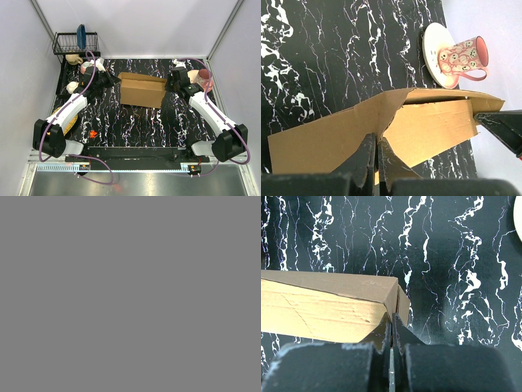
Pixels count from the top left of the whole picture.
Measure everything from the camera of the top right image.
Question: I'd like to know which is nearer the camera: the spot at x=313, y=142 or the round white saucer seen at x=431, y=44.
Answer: spot at x=313, y=142

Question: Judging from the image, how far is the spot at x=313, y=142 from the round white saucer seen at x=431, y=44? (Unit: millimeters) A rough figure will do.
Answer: 532

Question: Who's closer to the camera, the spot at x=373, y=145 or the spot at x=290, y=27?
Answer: spot at x=373, y=145

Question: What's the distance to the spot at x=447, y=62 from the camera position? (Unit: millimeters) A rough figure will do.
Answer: 637

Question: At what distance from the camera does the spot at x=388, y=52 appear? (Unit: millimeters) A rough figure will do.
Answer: 514

